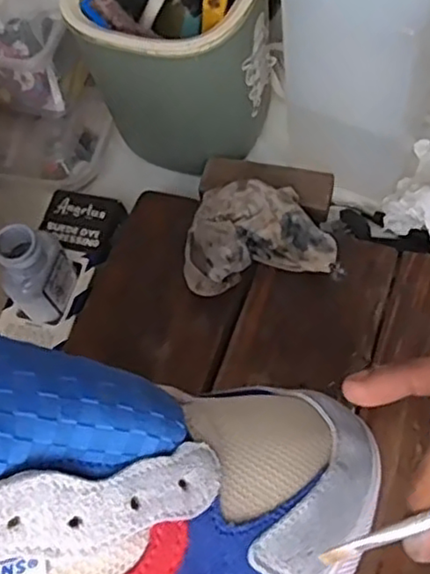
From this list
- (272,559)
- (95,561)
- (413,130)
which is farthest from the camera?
(413,130)

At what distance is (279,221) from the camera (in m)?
0.424

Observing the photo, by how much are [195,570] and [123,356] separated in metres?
0.243

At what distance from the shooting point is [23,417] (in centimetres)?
17.0

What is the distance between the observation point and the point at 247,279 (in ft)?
1.457

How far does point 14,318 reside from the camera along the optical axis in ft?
1.524

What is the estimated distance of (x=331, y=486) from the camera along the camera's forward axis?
233mm

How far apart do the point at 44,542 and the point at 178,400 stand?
7.1cm

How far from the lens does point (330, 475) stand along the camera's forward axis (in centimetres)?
23.5

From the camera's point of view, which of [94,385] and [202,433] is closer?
[94,385]

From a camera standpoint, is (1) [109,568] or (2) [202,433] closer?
(1) [109,568]

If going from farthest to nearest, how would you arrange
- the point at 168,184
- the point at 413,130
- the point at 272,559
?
the point at 168,184
the point at 413,130
the point at 272,559

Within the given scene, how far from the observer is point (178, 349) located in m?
0.432

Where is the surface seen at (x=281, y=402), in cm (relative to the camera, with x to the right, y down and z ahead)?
(2.7, 4.6, 26.1)

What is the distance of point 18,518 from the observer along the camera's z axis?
0.169m

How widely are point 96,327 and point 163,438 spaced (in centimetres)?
25.3

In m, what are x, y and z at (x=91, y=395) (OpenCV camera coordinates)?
(-0.034, 0.030, 0.186)

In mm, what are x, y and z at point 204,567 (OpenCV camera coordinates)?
(-3, 85, 200)

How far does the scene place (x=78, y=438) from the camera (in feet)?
0.594

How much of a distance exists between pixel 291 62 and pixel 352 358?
19.3cm

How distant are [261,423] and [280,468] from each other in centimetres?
2.1

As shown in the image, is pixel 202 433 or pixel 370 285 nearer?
pixel 202 433
